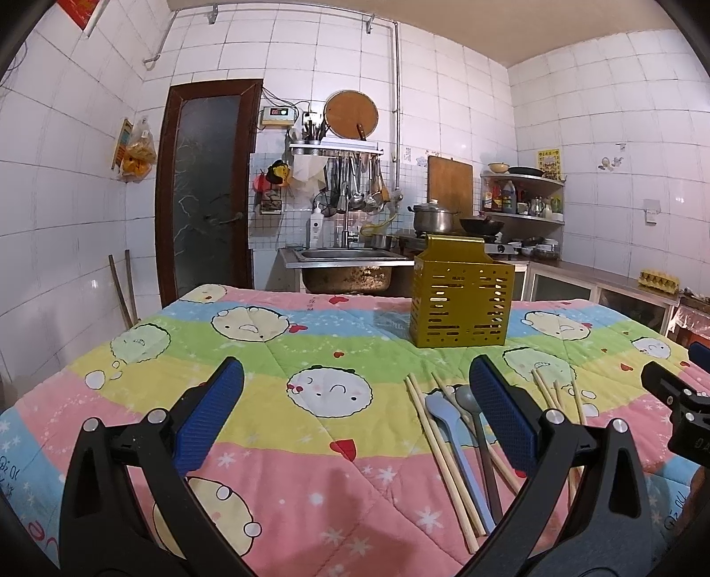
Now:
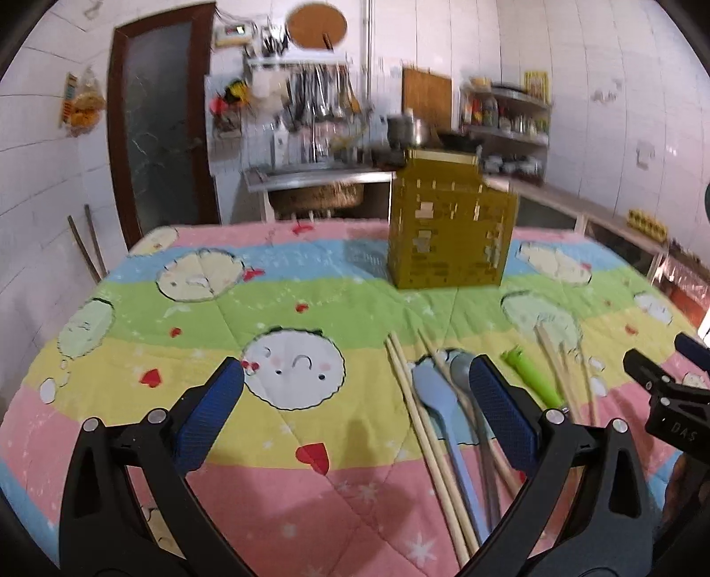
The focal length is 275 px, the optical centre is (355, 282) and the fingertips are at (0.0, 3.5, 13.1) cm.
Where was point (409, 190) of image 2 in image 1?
[426, 265]
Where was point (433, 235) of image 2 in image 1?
[446, 301]
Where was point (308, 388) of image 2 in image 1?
[342, 404]
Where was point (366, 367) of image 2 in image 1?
[388, 395]
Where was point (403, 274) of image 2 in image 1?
[421, 334]
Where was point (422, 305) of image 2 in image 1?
[436, 357]
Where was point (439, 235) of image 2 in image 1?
[451, 301]
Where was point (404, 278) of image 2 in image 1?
[422, 338]
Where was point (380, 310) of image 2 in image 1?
[401, 360]
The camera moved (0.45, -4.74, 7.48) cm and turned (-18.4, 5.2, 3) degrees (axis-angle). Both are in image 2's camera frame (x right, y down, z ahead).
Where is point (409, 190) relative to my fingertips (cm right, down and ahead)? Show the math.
Same point in image 1: (426, 265)
Lens distortion: too large to triangulate
Depth ≈ 27.8 cm
Right of the camera ≈ 5.8 cm
Down from the camera ≈ -9.8 cm
From the fingertips = (right, down, depth) - fingertips = (5.8, -9.8, 27.8) - (0.0, 3.5, 13.1) = (5.8, -13.3, 14.7) cm
If I closed now, would that point be between the fingertips? no
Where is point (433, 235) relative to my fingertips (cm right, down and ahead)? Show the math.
Same point in image 1: (446, 301)
Lens distortion: too large to triangulate
Depth ≈ 30.4 cm
Right of the camera ≈ 9.0 cm
Down from the camera ≈ -5.4 cm
From the fingertips = (right, down, depth) - fingertips = (9.0, -5.4, 30.4) - (0.0, 3.5, 13.1) = (9.0, -8.9, 17.3) cm
If I closed now, would that point be between the fingertips? no
